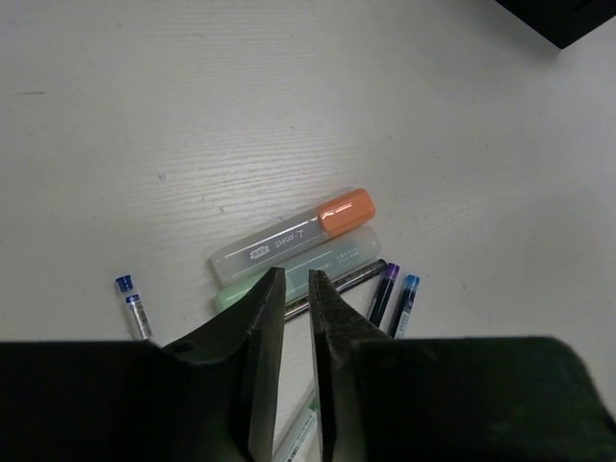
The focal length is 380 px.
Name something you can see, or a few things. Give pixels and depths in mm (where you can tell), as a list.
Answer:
- pale green highlighter (318, 265)
- orange-capped highlighter (294, 231): 245 mm

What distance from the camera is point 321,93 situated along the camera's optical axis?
28.1 cm

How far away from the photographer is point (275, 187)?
255 millimetres

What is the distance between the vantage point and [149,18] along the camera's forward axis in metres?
0.244

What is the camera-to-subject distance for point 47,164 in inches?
8.22

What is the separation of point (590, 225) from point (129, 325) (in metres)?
0.411

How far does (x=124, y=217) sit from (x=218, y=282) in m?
0.067

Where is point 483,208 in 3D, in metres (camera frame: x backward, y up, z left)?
(-0.319, 0.024, -0.147)

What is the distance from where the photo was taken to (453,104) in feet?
1.073

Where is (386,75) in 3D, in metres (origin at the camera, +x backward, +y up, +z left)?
(-0.306, 0.131, -0.062)

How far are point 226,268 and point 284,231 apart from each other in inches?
1.70

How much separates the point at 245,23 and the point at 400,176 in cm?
16.0

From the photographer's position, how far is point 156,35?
0.799 feet

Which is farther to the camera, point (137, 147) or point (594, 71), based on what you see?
point (594, 71)

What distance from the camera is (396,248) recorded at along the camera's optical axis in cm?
28.1

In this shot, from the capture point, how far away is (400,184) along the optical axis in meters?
0.292

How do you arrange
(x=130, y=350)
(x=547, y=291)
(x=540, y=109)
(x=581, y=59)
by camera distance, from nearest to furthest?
1. (x=130, y=350)
2. (x=547, y=291)
3. (x=540, y=109)
4. (x=581, y=59)

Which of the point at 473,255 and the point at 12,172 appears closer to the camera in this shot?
the point at 12,172
